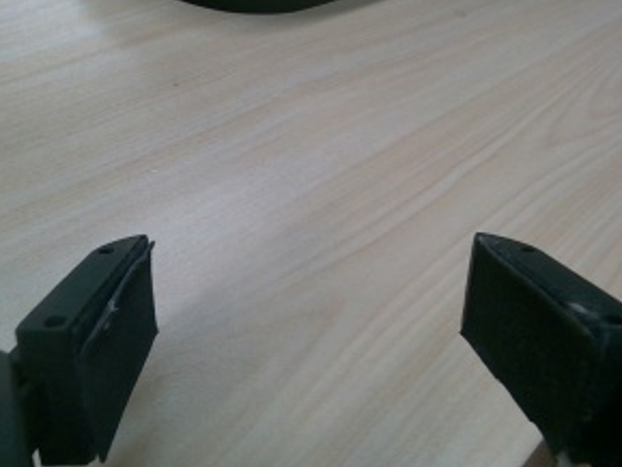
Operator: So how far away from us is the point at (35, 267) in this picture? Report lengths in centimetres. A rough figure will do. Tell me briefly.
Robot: Estimated at 12 cm.
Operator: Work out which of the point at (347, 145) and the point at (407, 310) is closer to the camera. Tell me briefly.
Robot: Looks like the point at (407, 310).
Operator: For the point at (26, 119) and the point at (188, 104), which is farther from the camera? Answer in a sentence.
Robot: The point at (188, 104), it's more distant.
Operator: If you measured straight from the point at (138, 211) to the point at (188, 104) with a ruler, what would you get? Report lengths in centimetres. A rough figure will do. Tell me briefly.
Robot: Best guess: 5 cm.
